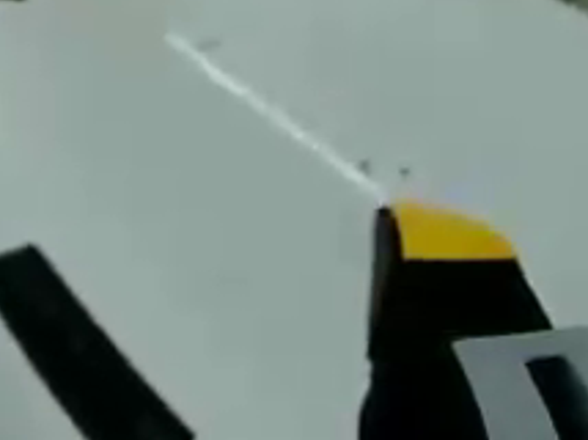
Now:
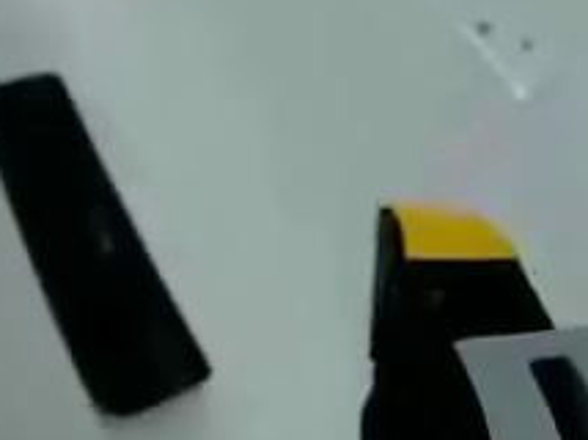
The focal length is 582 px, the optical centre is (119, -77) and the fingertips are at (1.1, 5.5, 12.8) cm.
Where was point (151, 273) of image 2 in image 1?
[132, 374]
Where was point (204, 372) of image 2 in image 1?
[189, 438]
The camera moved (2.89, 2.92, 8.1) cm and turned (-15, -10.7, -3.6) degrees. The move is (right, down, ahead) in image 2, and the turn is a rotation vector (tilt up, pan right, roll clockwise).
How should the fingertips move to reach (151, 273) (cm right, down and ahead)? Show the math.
Same point in image 1: (132, 374)
Lens distortion: too large to triangulate
Depth by eye ≈ 18.3 cm
Right of the camera ≈ 1.1 cm
Down from the camera ≈ 12.6 cm
From the fingertips = (right, down, depth) − fingertips = (1.1, 12.6, 18.3) − (1.1, 5.5, 12.8) = (0.0, 7.1, 5.5) cm
Between the fingers? no
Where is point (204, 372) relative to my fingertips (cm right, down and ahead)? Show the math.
Same point in image 1: (189, 438)
Lens distortion: too large to triangulate
Depth by eye ≈ 15.0 cm
Right of the camera ≈ 2.8 cm
Down from the camera ≈ 15.0 cm
From the fingertips = (right, down, depth) − fingertips = (2.8, 15.0, 15.0) − (1.1, 5.5, 12.8) = (1.7, 9.5, 2.2) cm
Between the fingers? no
